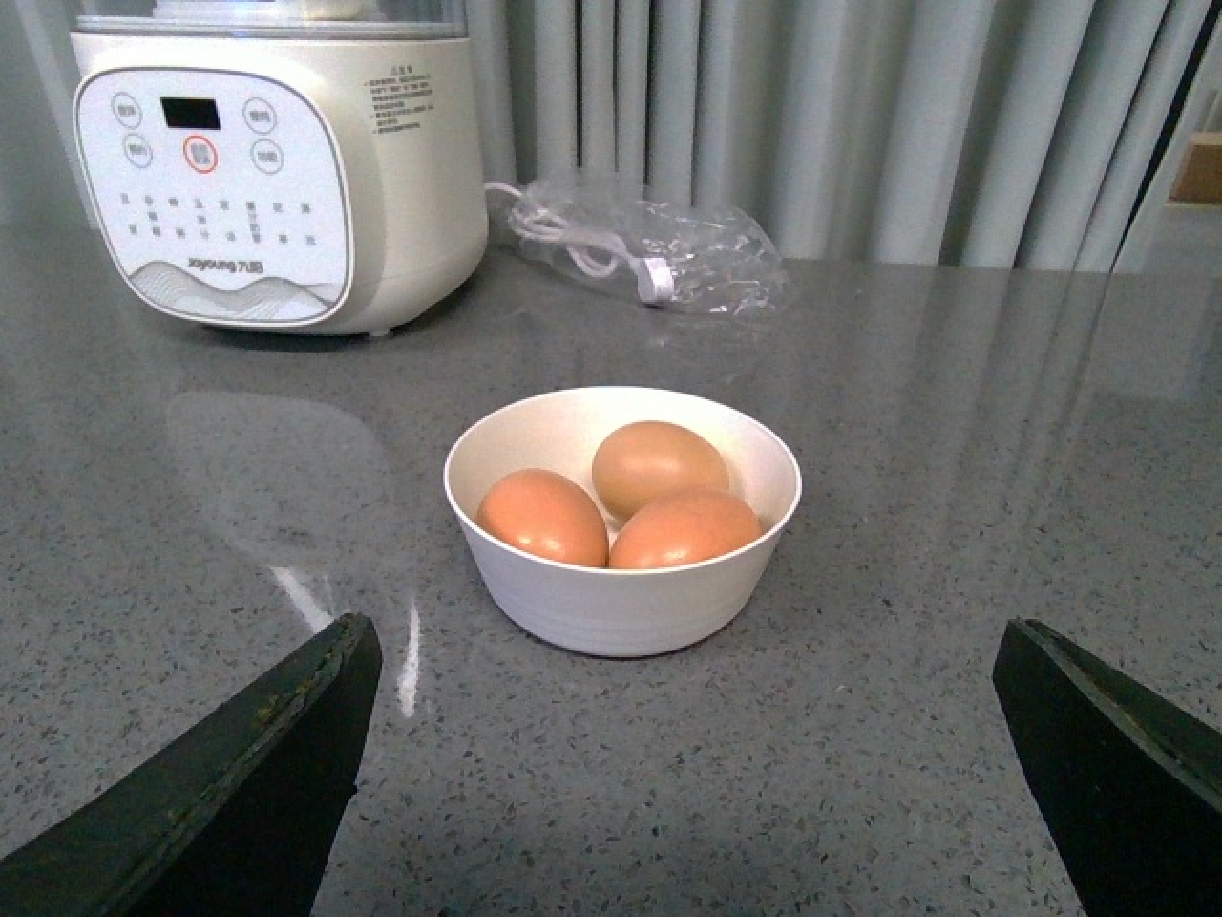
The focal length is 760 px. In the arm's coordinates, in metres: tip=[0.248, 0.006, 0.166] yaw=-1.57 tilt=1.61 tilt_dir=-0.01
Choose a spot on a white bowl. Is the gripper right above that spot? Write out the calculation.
White bowl: pixel (600, 612)
Where the gripper would land: below the picture
Gap right in the picture ≈ -0.012 m
Gap up in the picture ≈ 0.096 m
Picture right, in the arm's axes = (cos(yaw), sin(yaw)) = (cos(-1.57), sin(-1.57)) = (0.001, -1.000)
Picture up, in the arm's axes = (-sin(yaw), cos(yaw)) = (1.000, 0.001)
Move = gap right × picture right + gap up × picture up = -0.012 × (0.001, -1.000) + 0.096 × (1.000, 0.001) = (0.096, 0.012) m
Target = tip + move = (0.248, 0.006) + (0.096, 0.012) = (0.344, 0.018) m
Length of the move = √(0.096² + 0.012²) = 0.097 m
Lined up (within 0.02 m)? 0.097 ≥ 0.02, so no
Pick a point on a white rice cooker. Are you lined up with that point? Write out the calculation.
White rice cooker: pixel (281, 163)
Where the gripper would land: below the picture
Gap right in the picture ≈ -0.174 m
Gap up in the picture ≈ 0.332 m
Picture right, in the arm's axes = (cos(yaw), sin(yaw)) = (cos(-1.57), sin(-1.57)) = (0.001, -1.000)
Picture up, in the arm's axes = (-sin(yaw), cos(yaw)) = (1.000, 0.001)
Move = gap right × picture right + gap up × picture up = -0.174 × (0.001, -1.000) + 0.332 × (1.000, 0.001) = (0.332, 0.174) m
Target = tip + move = (0.248, 0.006) + (0.332, 0.174) = (0.580, 0.180) m
Length of the move = √(0.332² + 0.174²) = 0.375 m
Lined up (within 0.02 m)? 0.375 ≥ 0.02, so no
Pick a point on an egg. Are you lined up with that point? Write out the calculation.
Egg: pixel (537, 511)
Where the gripper would land: below the picture
Gap right in the picture ≈ -0.032 m
Gap up in the picture ≈ 0.129 m
Picture right, in the arm's axes = (cos(yaw), sin(yaw)) = (cos(-1.57), sin(-1.57)) = (0.001, -1.000)
Picture up, in the arm's axes = (-sin(yaw), cos(yaw)) = (1.000, 0.001)
Move = gap right × picture right + gap up × picture up = -0.032 × (0.001, -1.000) + 0.129 × (1.000, 0.001) = (0.129, 0.032) m
Target = tip + move = (0.248, 0.006) + (0.129, 0.032) = (0.377, 0.038) m
Length of the move = √(0.129² + 0.032²) = 0.133 m
Lined up (within 0.02 m)? 0.133 ≥ 0.02, so no
